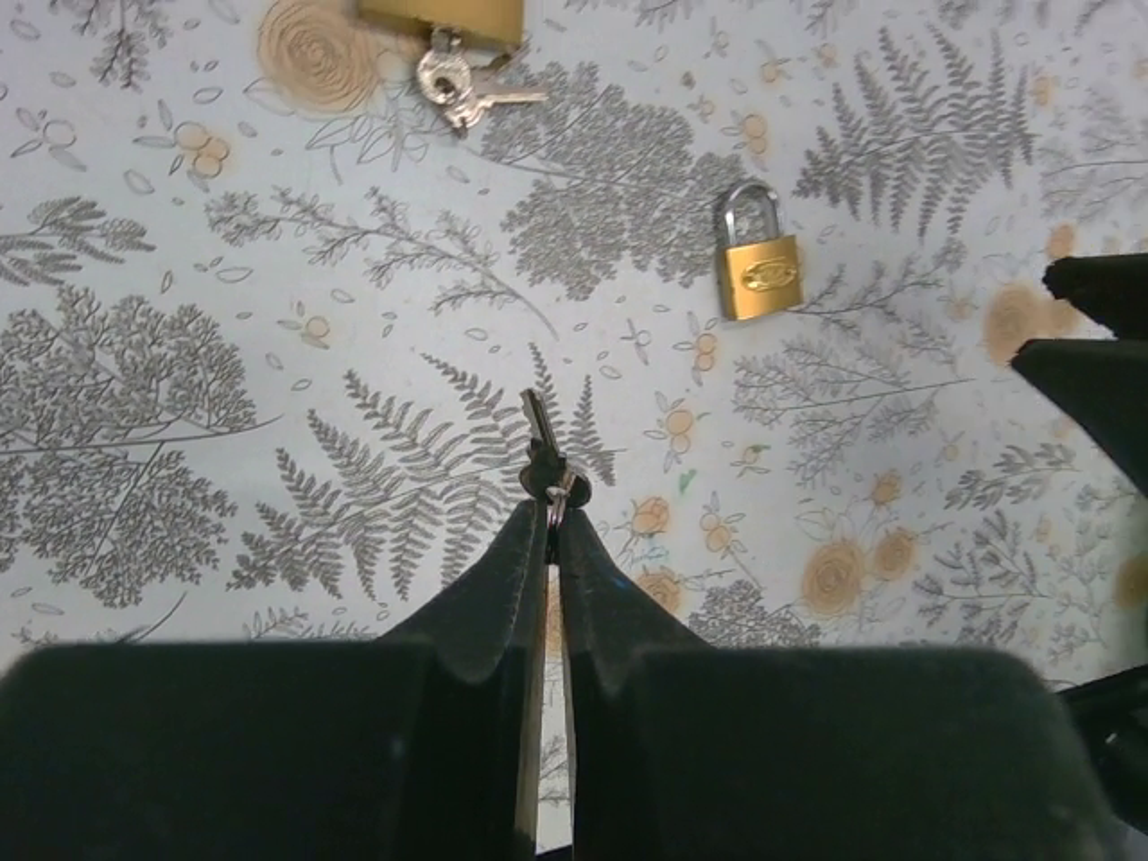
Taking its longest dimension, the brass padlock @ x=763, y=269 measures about 2.3 in.
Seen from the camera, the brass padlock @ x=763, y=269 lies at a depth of 11.9 in.
